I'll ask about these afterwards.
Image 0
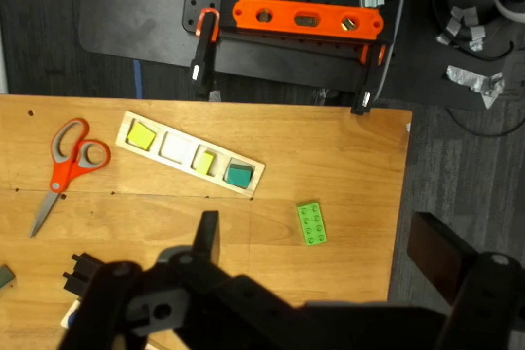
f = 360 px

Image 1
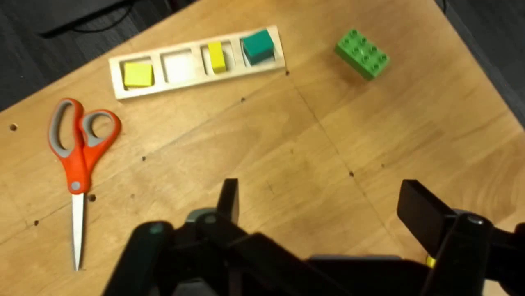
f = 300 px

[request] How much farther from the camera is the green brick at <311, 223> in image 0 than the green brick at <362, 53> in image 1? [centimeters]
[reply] 16.0 cm.
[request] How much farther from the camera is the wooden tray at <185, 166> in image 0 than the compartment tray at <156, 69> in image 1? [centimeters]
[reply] 15.7 cm.
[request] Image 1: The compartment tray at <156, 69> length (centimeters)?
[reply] Approximately 21.5 cm.
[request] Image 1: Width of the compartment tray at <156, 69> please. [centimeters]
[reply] Approximately 5.6 cm.
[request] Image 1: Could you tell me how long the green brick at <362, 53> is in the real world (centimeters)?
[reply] Approximately 6.5 cm.
